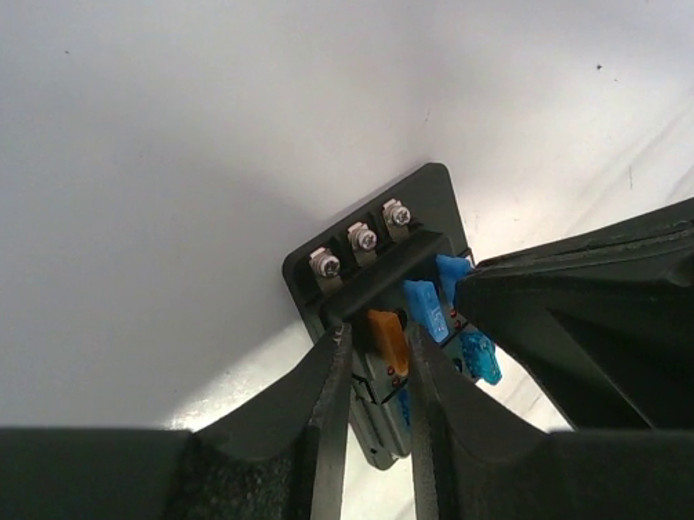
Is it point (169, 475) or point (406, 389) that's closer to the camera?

I'd say point (169, 475).

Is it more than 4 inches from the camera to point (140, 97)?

Yes.

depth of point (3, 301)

I'd say 5 inches.

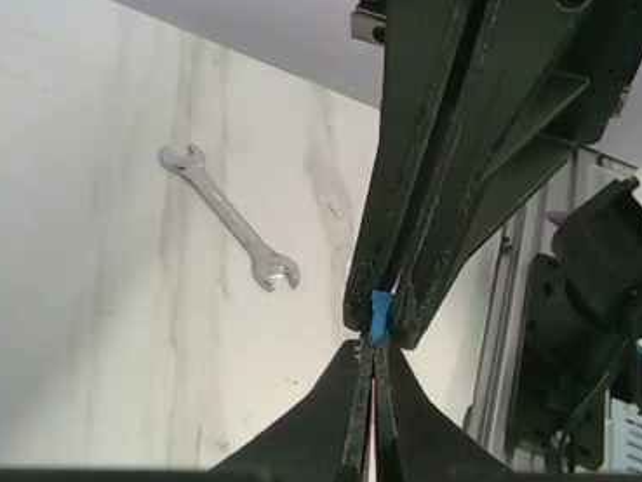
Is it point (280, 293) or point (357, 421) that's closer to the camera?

I'd say point (357, 421).

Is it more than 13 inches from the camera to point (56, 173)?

Yes.

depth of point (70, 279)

I'd say 18 inches.

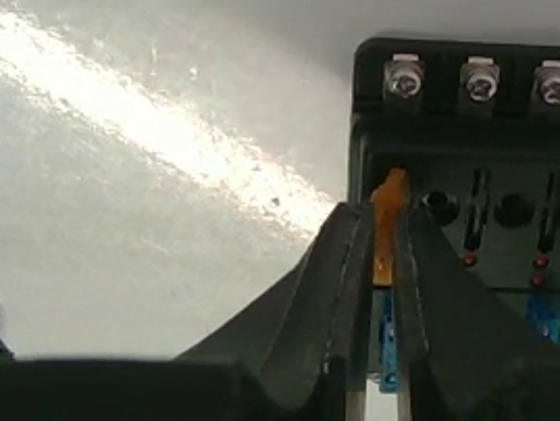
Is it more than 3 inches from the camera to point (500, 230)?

Yes.

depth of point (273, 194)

I'd say 7 inches.

